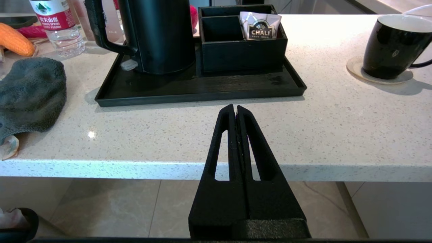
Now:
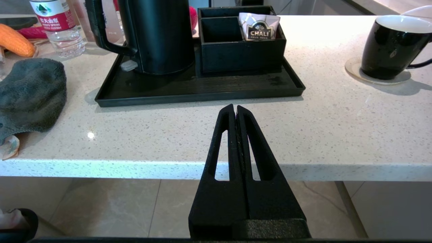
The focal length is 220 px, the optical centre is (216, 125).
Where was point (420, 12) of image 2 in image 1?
[422, 12]
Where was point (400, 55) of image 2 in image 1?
[403, 55]
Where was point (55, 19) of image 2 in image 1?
[55, 18]
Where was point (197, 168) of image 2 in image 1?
[197, 168]
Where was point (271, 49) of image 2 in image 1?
[272, 48]
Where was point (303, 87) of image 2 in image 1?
[305, 87]
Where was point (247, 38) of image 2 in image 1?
[248, 37]
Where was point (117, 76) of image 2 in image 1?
[118, 75]
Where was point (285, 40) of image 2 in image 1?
[286, 39]
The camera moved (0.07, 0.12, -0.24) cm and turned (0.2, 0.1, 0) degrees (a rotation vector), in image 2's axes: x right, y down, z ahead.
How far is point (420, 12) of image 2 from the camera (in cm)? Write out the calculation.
Same point in image 1: (422, 12)
Lens distortion: small
Corrected for the turn = (422, 12) rotated by (-0.2, -0.1, 0) degrees = (421, 13)
Shift in x = 421 - 420 = 1 px, too small to triangulate
Depth by eye ~ 69.0 cm
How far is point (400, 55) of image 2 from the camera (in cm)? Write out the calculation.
Same point in image 1: (403, 55)
Lens distortion: small
Corrected for the turn = (403, 55) rotated by (-0.2, -0.1, 0) degrees = (402, 56)
Shift in x = 402 - 400 = 2 px, too small to triangulate
Depth by eye ~ 38.7 cm
